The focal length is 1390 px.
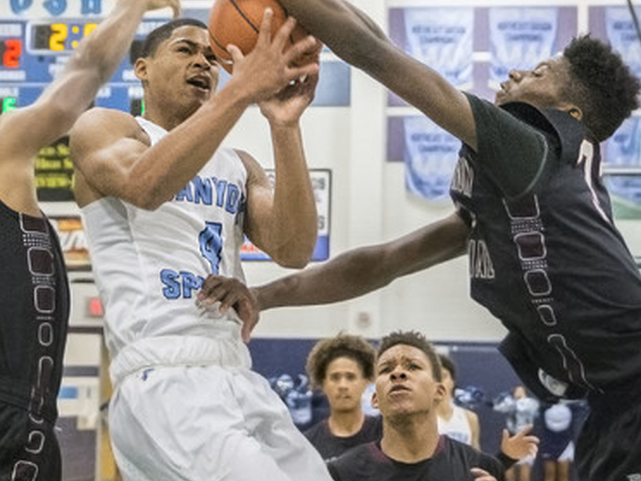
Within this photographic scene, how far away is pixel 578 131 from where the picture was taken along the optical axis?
425 cm

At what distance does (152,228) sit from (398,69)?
94 centimetres

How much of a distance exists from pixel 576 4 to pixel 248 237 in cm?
1373

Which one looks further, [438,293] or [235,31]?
[438,293]

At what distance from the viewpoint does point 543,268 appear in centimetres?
411

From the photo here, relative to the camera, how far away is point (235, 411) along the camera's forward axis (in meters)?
4.09

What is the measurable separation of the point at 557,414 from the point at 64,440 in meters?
6.63

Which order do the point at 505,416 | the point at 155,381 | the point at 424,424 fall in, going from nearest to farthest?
the point at 155,381
the point at 424,424
the point at 505,416

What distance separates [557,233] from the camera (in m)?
4.11

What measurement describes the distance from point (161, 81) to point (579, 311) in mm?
1579

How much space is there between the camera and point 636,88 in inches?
179

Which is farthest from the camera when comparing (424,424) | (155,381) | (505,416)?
(505,416)

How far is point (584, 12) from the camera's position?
57.7ft

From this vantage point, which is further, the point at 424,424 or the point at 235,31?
the point at 424,424

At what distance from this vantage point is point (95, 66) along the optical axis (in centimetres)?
442

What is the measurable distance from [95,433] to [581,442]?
48.6 feet

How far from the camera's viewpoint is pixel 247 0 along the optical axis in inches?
169

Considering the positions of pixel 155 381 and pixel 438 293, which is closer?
pixel 155 381

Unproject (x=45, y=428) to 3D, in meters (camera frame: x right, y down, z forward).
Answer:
(-0.84, 0.57, 4.20)

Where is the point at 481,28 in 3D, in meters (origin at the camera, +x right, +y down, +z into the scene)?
(2.04, -2.69, 17.77)

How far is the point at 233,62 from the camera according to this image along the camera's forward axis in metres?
4.24

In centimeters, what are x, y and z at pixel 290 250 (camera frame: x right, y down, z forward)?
(-9, 3, 435)

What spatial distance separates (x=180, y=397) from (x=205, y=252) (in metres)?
0.52
